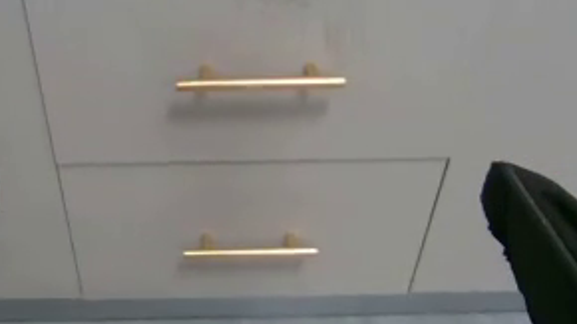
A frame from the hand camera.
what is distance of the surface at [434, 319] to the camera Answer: 0.915 metres
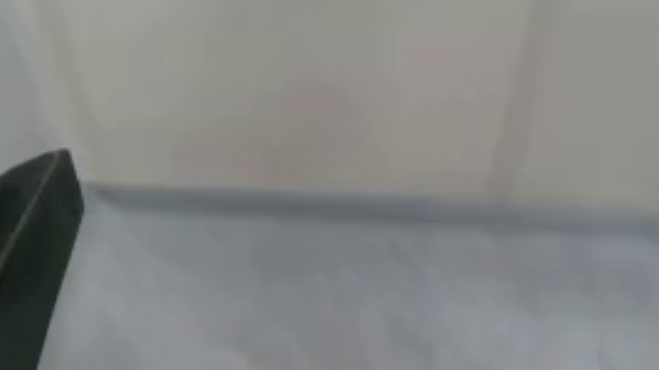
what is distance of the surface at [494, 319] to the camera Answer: 0.865 metres
